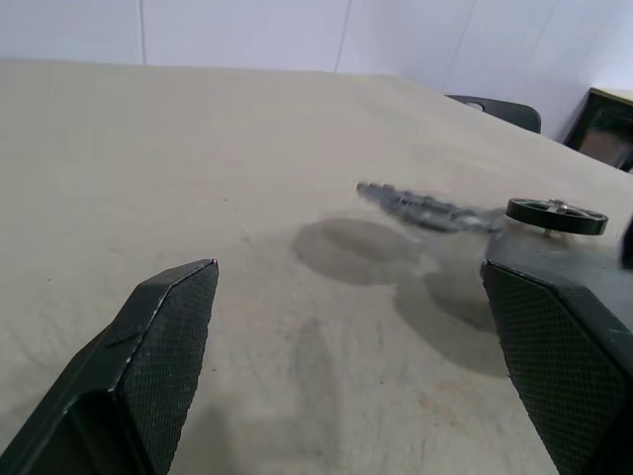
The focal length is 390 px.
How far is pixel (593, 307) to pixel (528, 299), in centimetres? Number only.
1.3
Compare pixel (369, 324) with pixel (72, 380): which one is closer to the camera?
pixel (72, 380)
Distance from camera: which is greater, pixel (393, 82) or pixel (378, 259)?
pixel (393, 82)
